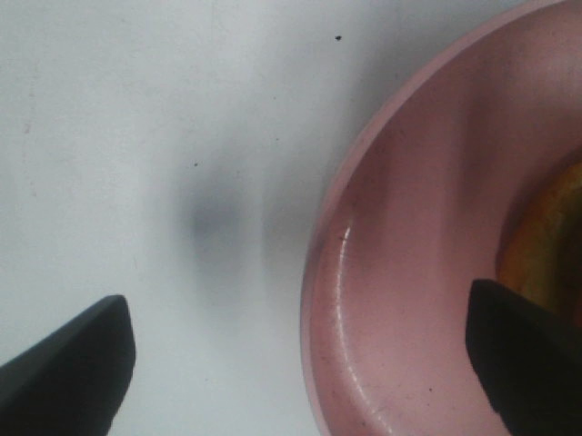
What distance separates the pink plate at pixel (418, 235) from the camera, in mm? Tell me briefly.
About 163mm from the camera.
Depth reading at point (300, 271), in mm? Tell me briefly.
165mm.
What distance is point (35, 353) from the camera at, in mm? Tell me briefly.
It's 82mm away.
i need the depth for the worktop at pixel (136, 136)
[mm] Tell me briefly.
147mm or so.
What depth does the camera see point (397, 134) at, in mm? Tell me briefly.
154mm or so.
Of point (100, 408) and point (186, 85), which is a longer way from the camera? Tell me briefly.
That's point (186, 85).
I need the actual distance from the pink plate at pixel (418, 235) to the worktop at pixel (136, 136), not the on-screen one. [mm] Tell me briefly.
I get 102mm.
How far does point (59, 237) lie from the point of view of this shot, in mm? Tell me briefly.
About 151mm.
